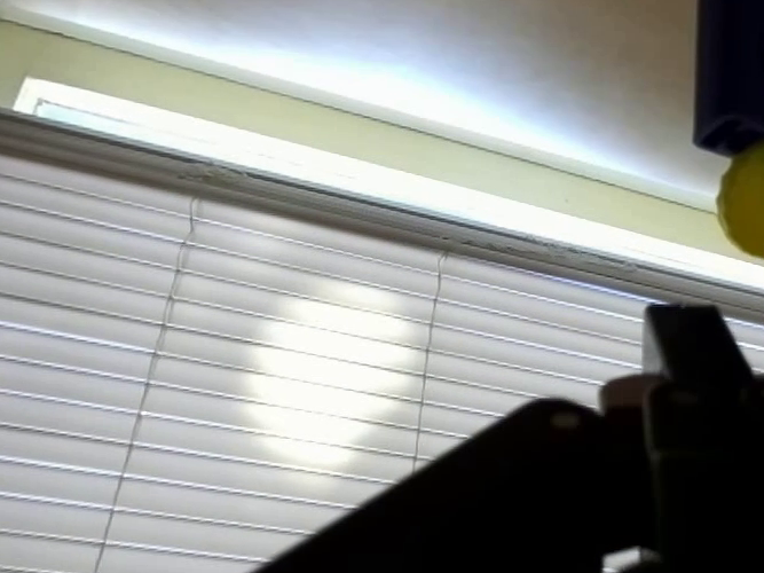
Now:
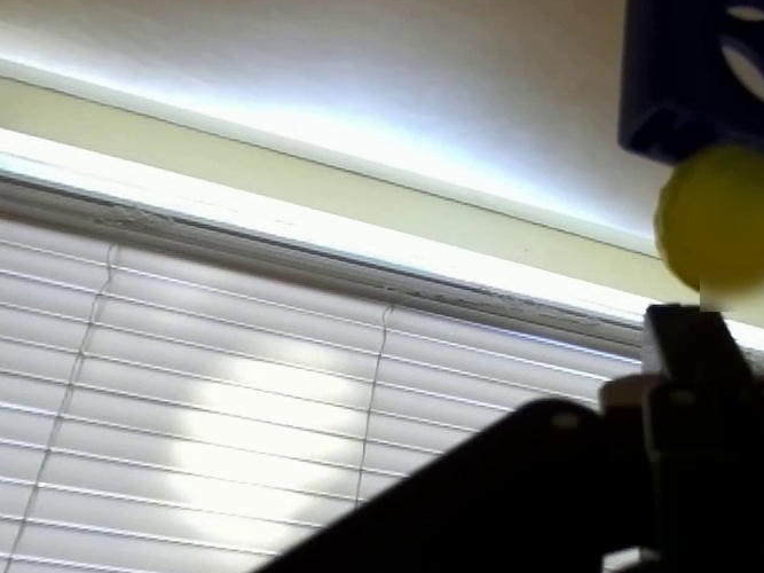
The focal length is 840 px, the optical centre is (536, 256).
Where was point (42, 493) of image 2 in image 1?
[147, 421]
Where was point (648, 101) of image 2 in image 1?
[718, 112]
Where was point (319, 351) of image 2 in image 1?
[381, 295]
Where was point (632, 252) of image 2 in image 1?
[668, 202]
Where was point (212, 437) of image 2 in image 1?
[291, 372]
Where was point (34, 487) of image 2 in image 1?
[139, 416]
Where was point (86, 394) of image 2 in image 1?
[178, 334]
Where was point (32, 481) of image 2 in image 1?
[137, 411]
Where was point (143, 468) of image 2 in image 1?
[233, 399]
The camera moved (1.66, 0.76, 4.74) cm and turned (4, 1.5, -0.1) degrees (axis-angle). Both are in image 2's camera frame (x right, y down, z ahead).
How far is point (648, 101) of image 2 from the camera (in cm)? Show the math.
Match in image 1: (718, 112)
Lens distortion: small
With the camera's turn undone = (718, 112) rotated by (-4, -1.5, 0.1) degrees = (694, 173)
Shift in y = 173 − 101 = 72 px
Pixels from centre = 173 − 256 = -83 px
Depth = (focal length × move down − pixels from centre × move ahead) / shift = (840 × 0.76 − (-83) × 4.74) / 72 = (638.4 − (-393.42)) / 72 = 1031.82 / 72 = 14.3 cm
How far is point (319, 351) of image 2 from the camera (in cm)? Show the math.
Match in image 1: (381, 295)
Lens distortion: small
With the camera's turn undone = (381, 295) rotated by (-4, -1.5, 0.1) degrees = (357, 354)
Shift in x = 357 − 319 = 38 px
Pixels from centre = 357 − 536 = -179 px
Depth = (focal length × move right − pixels from centre × move ahead) / shift = (840 × 1.66 − (-179) × 4.74) / 38 = (1394.4 − (-848.46)) / 38 = 2242.86 / 38 = 59.0 cm
